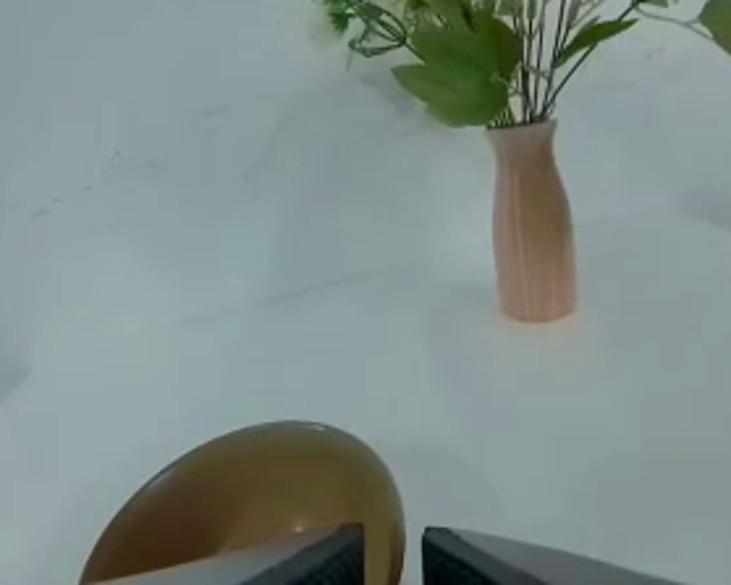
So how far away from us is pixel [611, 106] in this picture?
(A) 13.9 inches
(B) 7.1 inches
(A) 13.9 inches
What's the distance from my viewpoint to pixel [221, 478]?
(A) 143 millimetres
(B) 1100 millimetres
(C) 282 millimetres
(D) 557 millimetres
(A) 143 millimetres
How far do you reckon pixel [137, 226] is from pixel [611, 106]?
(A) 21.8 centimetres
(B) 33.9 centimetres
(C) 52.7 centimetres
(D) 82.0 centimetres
(C) 52.7 centimetres
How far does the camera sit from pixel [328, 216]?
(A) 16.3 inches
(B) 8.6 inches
(A) 16.3 inches
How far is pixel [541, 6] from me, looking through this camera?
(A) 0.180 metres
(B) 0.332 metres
(A) 0.180 metres
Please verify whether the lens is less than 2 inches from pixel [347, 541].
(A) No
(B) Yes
(A) No
